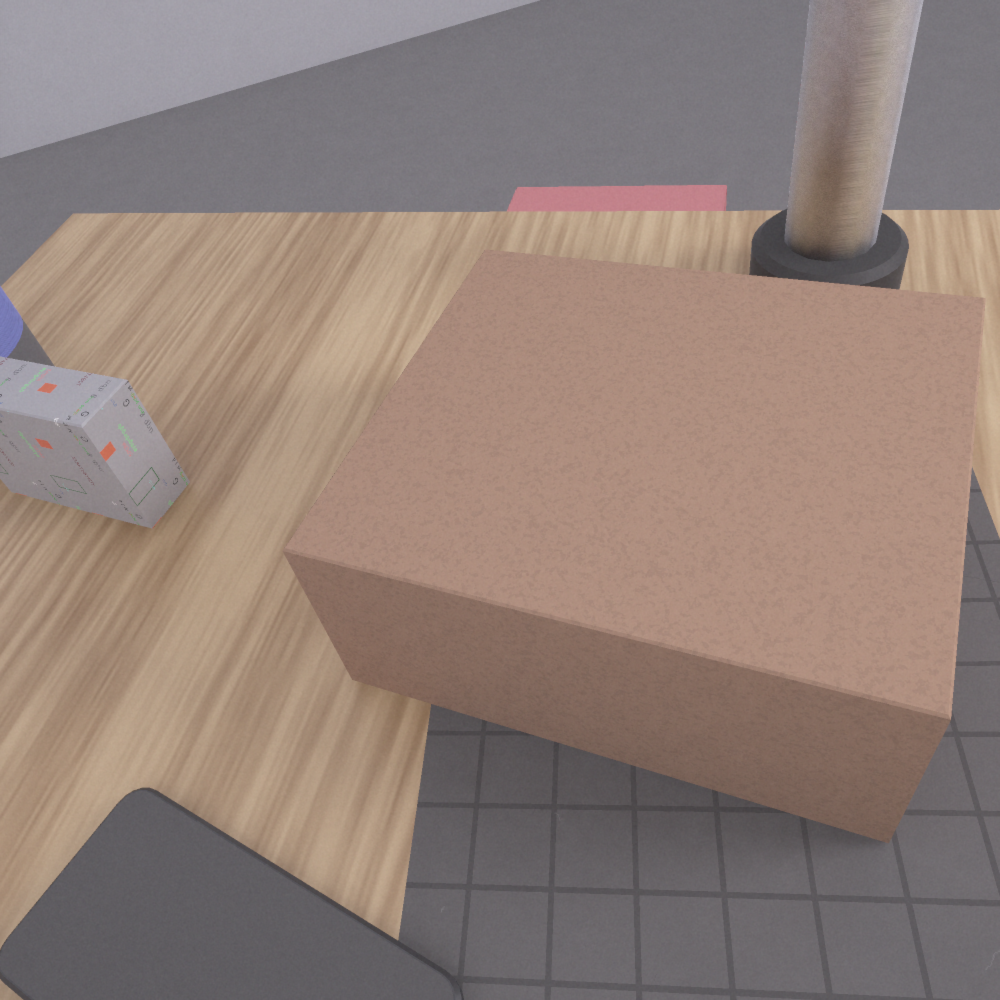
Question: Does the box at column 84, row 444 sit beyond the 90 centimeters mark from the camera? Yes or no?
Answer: No

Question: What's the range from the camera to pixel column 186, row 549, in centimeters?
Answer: Roughly 39.7 centimeters

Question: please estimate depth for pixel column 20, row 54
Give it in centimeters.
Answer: Roughly 249.4 centimeters

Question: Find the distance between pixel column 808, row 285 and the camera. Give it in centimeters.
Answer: Roughly 32.4 centimeters

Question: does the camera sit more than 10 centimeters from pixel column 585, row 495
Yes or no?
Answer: Yes

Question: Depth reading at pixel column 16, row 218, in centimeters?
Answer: Roughly 237.0 centimeters

